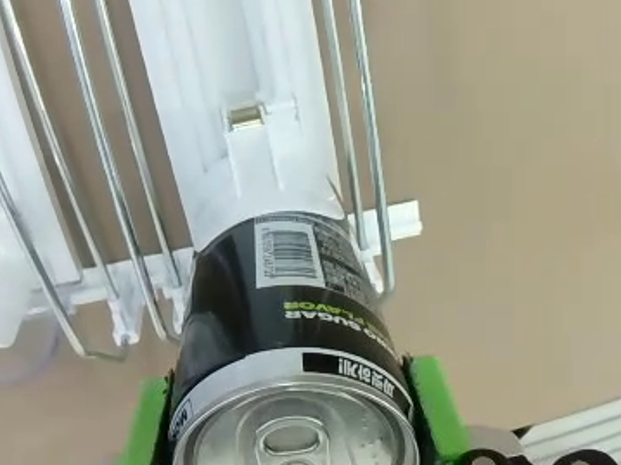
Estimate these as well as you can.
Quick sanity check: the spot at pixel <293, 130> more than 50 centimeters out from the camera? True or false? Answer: False.
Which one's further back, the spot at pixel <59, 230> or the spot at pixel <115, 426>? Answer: The spot at pixel <115, 426>.
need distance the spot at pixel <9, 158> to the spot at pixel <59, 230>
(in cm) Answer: 3.8 centimeters.
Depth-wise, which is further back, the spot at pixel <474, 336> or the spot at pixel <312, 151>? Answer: The spot at pixel <474, 336>.
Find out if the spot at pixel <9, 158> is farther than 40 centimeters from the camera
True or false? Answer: False.
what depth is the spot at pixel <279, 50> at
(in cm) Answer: 23.1 centimeters.
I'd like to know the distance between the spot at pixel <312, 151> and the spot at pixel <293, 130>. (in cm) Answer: 1.2 centimeters.
